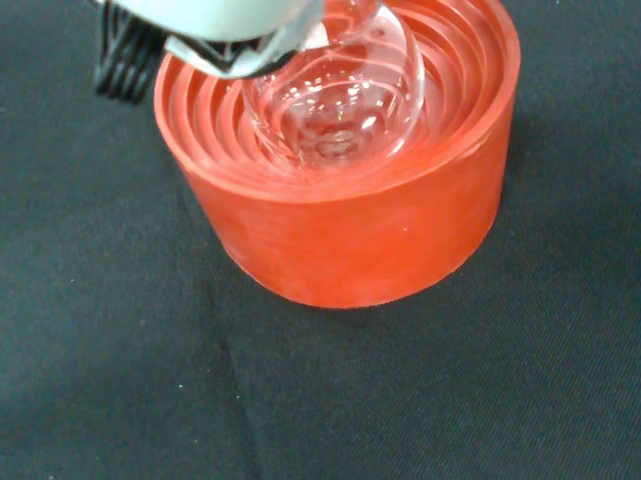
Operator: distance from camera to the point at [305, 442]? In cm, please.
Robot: 15 centimetres, roughly.
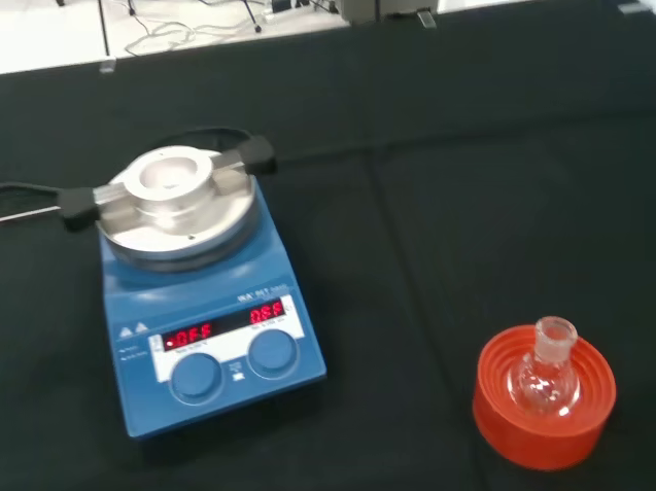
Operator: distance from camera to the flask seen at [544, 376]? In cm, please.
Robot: 44 centimetres, roughly.
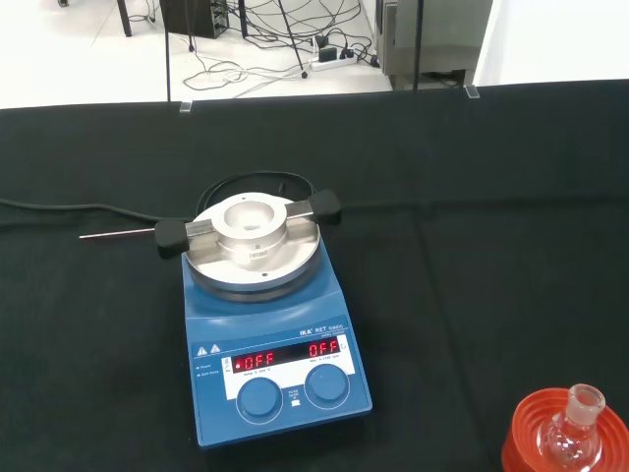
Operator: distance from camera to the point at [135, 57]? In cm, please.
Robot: 298 centimetres, roughly.
